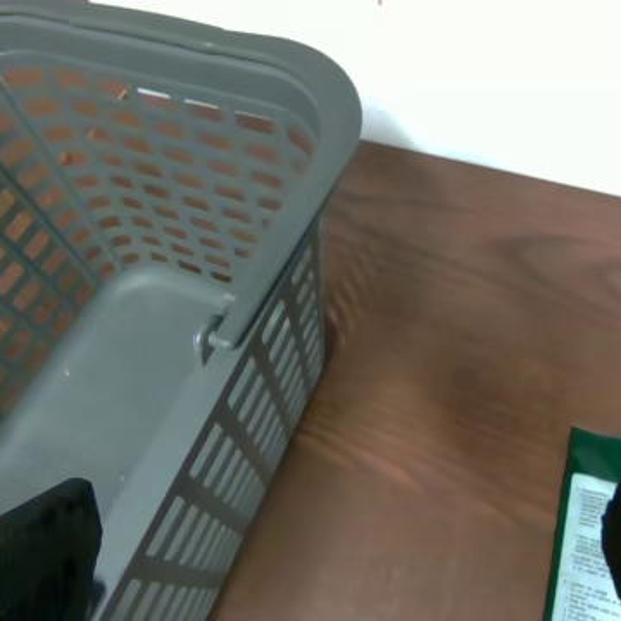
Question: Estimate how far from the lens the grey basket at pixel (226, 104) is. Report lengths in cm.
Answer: I'd say 32.3 cm.

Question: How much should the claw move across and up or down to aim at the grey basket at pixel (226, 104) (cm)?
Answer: Roughly 7.1 cm left and 3.8 cm up.

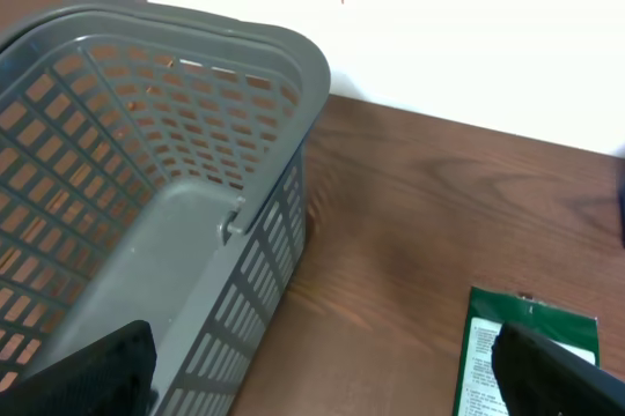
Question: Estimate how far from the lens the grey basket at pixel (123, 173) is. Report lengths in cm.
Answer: I'd say 46.3 cm.

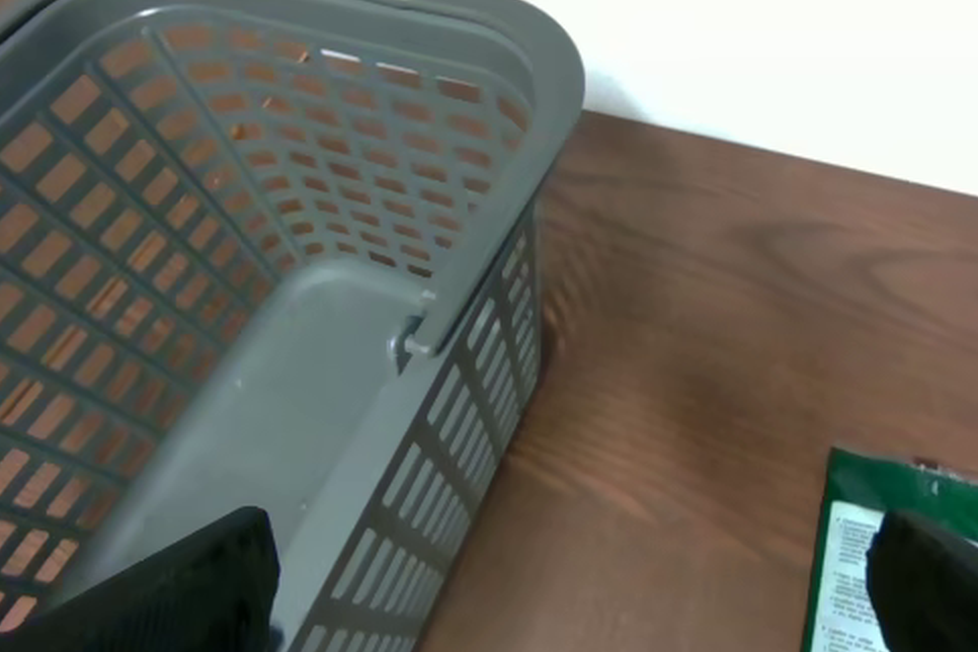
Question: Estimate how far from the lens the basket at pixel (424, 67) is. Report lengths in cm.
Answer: I'd say 32.5 cm.

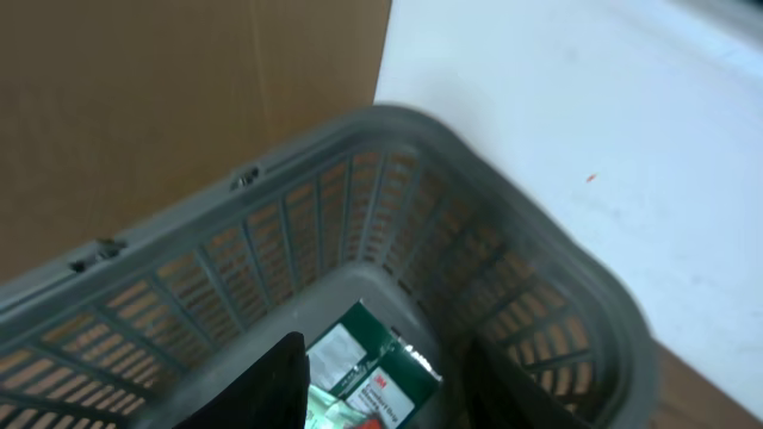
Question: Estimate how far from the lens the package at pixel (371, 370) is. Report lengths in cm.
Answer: I'd say 45.5 cm.

